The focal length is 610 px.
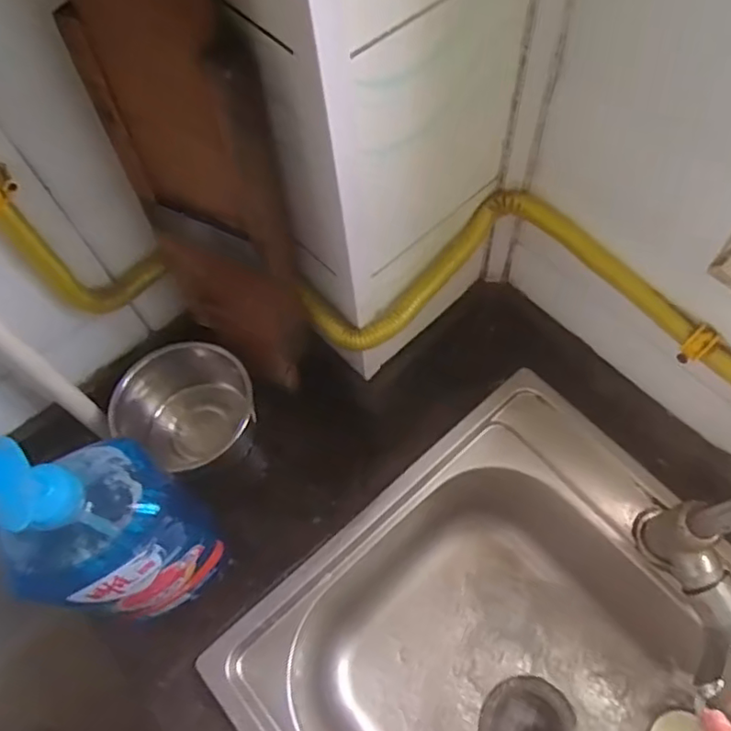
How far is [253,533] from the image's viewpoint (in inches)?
26.57

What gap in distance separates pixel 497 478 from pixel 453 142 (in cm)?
51.1

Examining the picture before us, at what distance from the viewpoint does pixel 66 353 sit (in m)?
0.593

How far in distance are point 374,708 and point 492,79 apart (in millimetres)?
655

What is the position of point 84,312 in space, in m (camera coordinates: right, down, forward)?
(-0.254, -0.049, 0.577)

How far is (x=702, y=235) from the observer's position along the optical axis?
1.658 feet

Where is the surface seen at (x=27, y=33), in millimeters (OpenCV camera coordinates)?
(-212, -211, 396)

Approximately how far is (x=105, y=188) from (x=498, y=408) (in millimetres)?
428

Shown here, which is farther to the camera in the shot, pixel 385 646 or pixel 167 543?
pixel 385 646

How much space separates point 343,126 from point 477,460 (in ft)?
1.342

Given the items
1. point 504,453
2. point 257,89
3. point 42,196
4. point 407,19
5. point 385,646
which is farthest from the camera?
point 385,646

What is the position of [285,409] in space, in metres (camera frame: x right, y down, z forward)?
(-0.085, 0.047, 0.675)

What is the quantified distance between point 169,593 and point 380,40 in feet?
1.490

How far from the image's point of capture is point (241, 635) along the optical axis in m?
0.573

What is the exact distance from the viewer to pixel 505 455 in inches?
25.59

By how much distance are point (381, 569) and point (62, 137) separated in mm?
538

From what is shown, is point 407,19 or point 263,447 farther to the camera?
point 263,447

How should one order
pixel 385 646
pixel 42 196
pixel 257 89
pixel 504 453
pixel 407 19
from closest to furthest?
pixel 407 19
pixel 257 89
pixel 42 196
pixel 504 453
pixel 385 646

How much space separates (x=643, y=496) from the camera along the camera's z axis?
0.605 metres

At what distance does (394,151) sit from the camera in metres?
0.404

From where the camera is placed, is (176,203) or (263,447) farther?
(263,447)

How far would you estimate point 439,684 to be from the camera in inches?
28.15

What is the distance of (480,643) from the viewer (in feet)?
2.399
